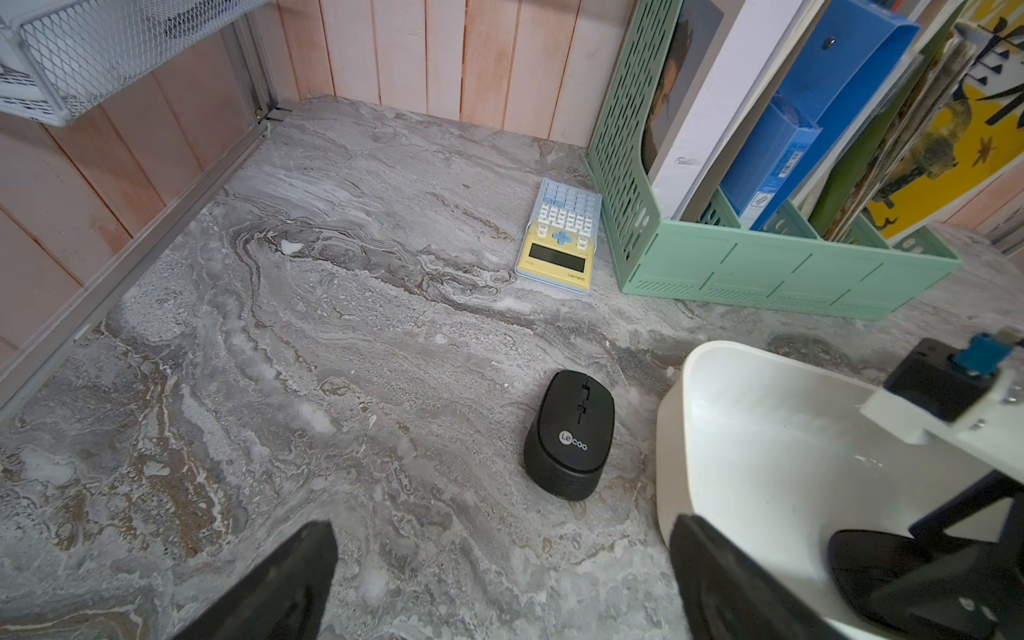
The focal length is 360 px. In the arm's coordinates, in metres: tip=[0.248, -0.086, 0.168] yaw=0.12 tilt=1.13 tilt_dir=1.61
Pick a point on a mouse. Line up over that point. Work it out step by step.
Mouse: pixel (567, 445)
Going straight down, the gripper lands at: (464, 582)
Error right in the picture ≈ 0.064 m
Error up in the picture ≈ 0.070 m
Picture right, in the arm's axes = (cos(yaw), sin(yaw)) = (cos(0.12), sin(0.12)) = (0.993, 0.120)
Picture up, in the arm's axes = (-sin(yaw), cos(yaw)) = (-0.120, 0.993)
Move = error right × picture right + error up × picture up = 0.064 × (0.993, 0.120) + 0.070 × (-0.120, 0.993) = (0.055, 0.077) m
Goal = tip + move = (0.248, -0.086) + (0.055, 0.077) = (0.303, -0.009) m
Distance to move = √(0.055² + 0.077²) = 0.095 m
Lined up before the move (within 0.02 m)? 0.095 ≥ 0.02, so no
